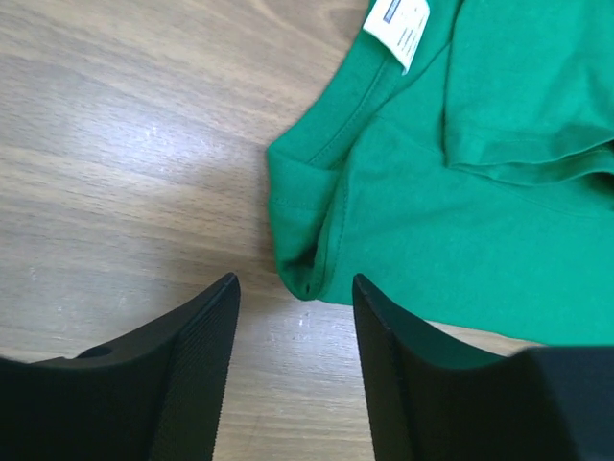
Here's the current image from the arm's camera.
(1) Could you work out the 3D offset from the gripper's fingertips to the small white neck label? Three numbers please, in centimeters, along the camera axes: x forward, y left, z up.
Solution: [2.0, -4.5, 11.6]
